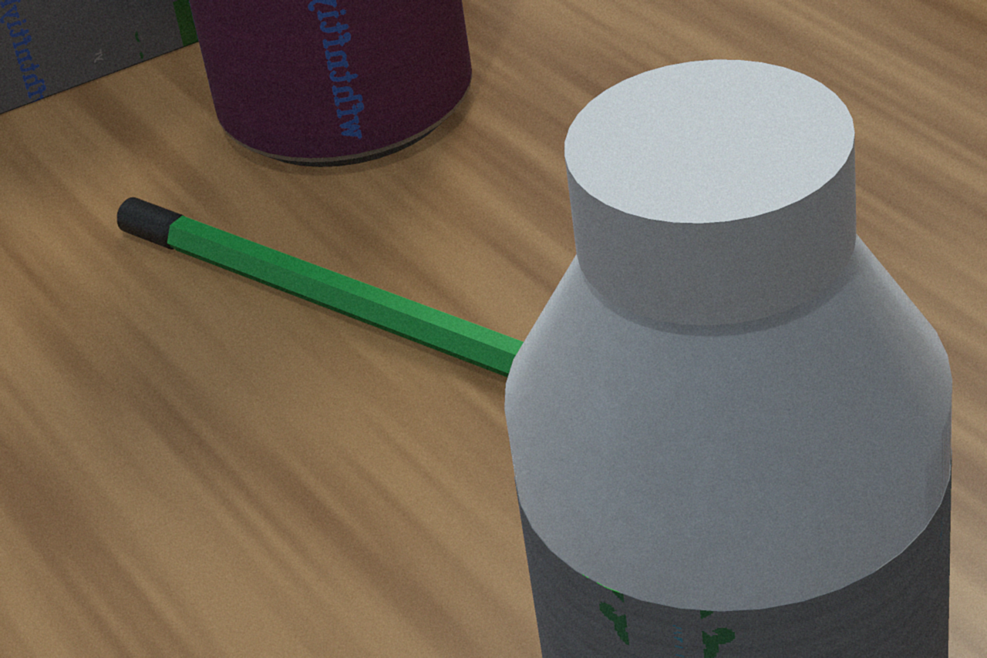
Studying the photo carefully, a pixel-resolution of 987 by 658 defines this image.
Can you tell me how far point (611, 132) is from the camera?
226 millimetres

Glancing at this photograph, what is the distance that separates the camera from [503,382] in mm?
366

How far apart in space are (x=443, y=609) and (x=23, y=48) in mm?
183

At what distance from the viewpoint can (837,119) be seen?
0.729 feet

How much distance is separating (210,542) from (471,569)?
0.044 metres

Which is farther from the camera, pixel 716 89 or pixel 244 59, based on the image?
pixel 244 59

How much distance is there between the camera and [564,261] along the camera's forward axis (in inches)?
15.39

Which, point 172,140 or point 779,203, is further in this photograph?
point 172,140

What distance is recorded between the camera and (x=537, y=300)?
38.3cm

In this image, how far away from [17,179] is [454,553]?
0.490 ft

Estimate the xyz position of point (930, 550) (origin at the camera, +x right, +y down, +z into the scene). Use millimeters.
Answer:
(49, 25, 241)

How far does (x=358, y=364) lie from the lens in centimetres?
37.5

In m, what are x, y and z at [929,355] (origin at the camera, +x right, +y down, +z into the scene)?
(0.048, 0.003, 0.236)

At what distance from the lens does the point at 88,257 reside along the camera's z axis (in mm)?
410

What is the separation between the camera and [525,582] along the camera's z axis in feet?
1.078

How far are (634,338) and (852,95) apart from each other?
0.211m

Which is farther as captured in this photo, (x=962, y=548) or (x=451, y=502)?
(x=451, y=502)
